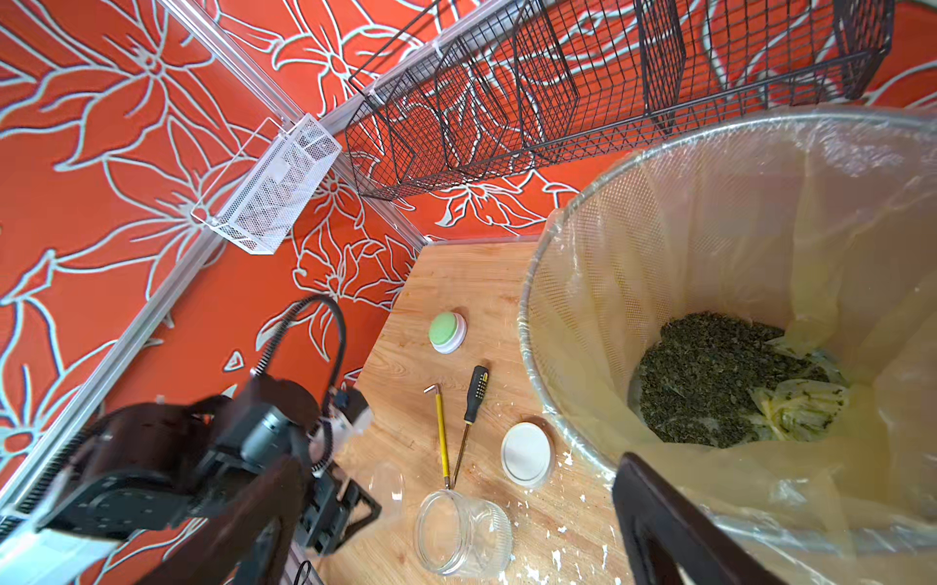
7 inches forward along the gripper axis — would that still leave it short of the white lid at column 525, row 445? Yes.
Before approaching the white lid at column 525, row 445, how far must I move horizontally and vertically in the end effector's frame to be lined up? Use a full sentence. In the gripper frame, pointing the fingers straight at the white lid at column 525, row 445 calls for a shift of 3.8 inches to the right and 13.0 inches down.
